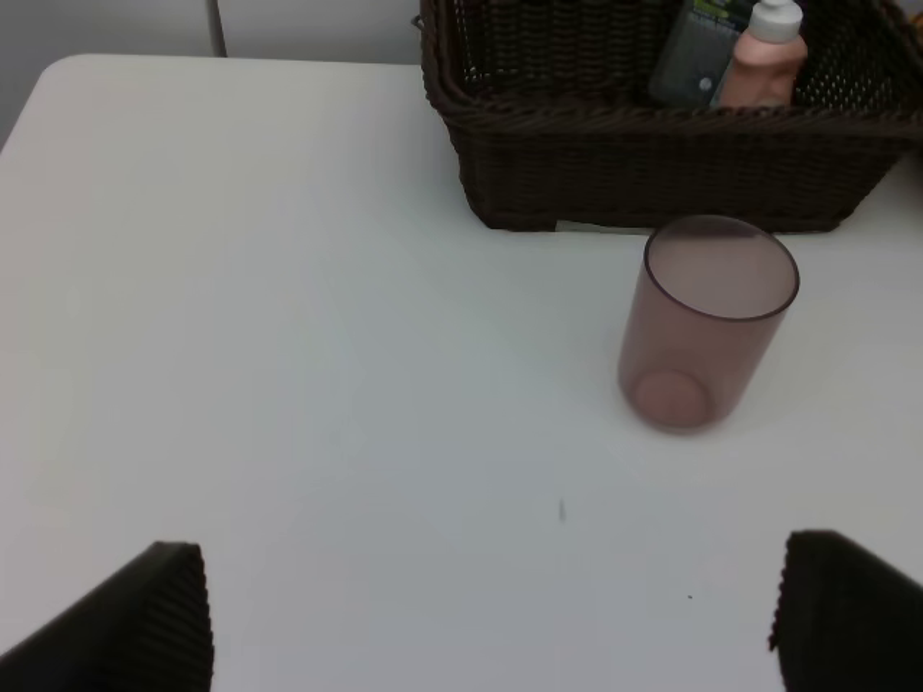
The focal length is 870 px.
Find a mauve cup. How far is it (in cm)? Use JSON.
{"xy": [705, 325], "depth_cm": 37.8}
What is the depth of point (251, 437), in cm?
43.2
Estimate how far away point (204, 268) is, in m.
0.504
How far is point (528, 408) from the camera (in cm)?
45.2
